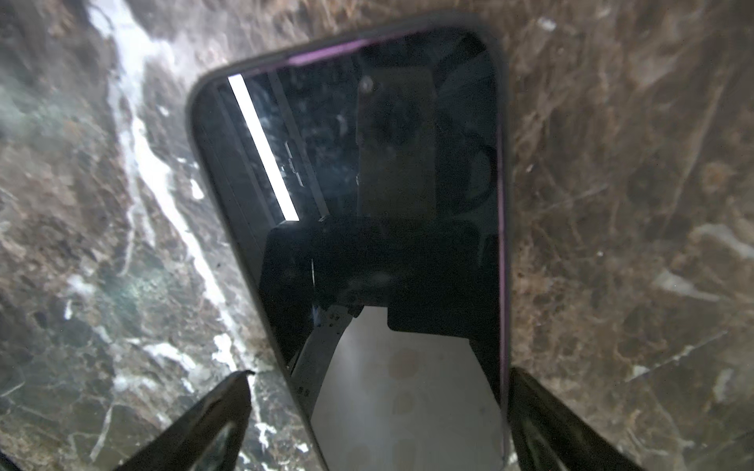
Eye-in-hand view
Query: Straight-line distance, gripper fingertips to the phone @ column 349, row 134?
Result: Around 0.079 m.
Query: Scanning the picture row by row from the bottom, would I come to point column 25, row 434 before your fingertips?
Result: Yes.
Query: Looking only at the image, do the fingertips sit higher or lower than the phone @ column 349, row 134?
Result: Lower.
